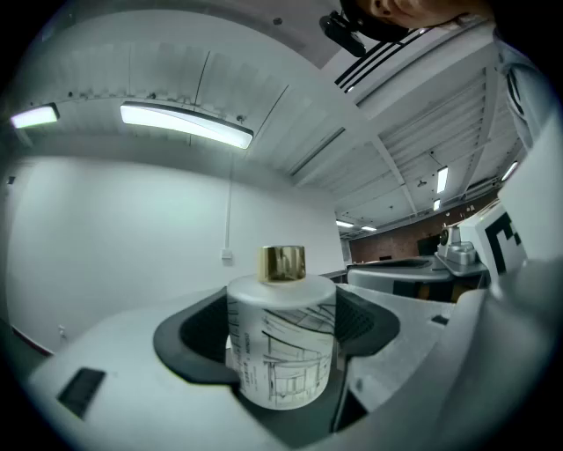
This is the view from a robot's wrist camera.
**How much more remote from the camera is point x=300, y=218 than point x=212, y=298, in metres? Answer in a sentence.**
Relative to the camera, point x=300, y=218 is deeper than point x=212, y=298 by 1.97 meters.

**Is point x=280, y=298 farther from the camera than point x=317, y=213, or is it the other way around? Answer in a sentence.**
Checking point x=280, y=298 against point x=317, y=213, the farther from the camera turns out to be point x=317, y=213.

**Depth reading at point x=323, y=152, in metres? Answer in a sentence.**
The depth of point x=323, y=152 is 1.74 meters.

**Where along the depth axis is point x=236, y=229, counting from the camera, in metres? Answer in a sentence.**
In this image, the depth of point x=236, y=229 is roughly 1.41 meters.

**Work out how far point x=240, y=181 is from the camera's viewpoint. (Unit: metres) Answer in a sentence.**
From the lens, point x=240, y=181 is about 1.62 meters away.

